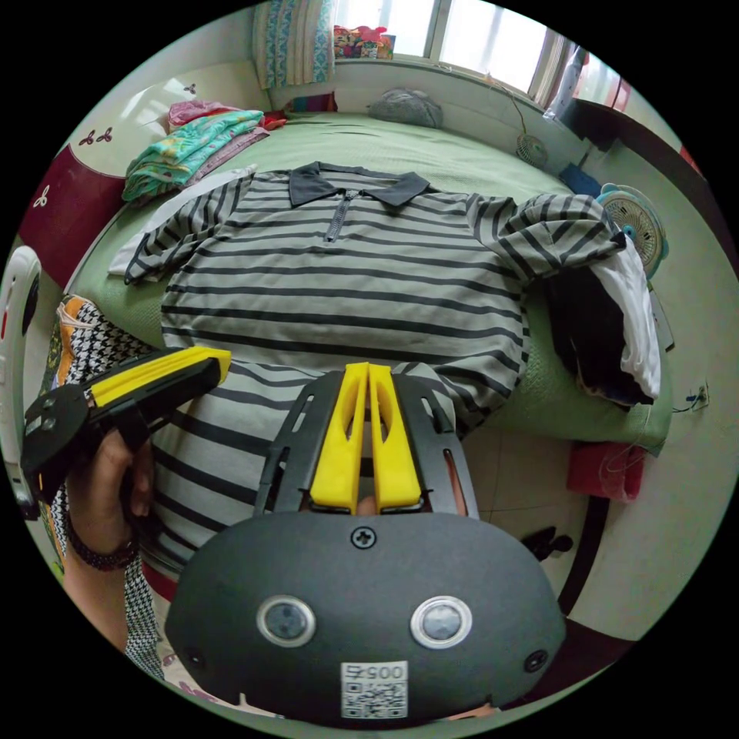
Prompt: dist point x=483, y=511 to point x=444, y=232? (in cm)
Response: It comes to 80.1 centimetres.

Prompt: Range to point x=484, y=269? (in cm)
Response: I'd say 24.6 centimetres.

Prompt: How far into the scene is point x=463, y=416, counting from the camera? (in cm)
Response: Estimated at 21.8 centimetres.

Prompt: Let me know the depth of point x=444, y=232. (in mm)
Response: 278 millimetres or so.

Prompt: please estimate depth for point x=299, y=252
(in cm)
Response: Approximately 25.8 centimetres.

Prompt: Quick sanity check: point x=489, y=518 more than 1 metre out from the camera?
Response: no

